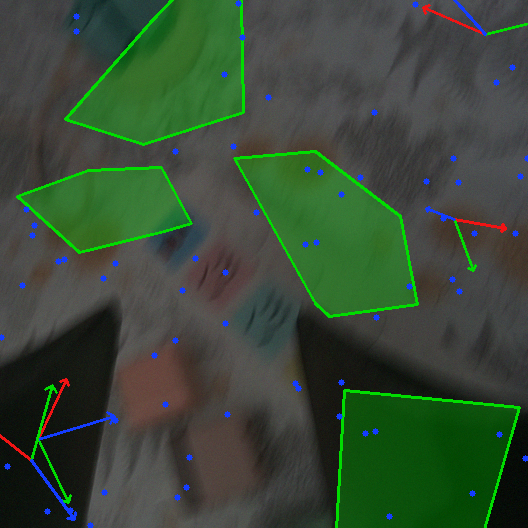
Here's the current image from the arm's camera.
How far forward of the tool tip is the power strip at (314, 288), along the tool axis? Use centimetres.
Still 6.2 cm.
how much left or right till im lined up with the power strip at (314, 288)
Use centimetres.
Approximately 5.8 cm right.
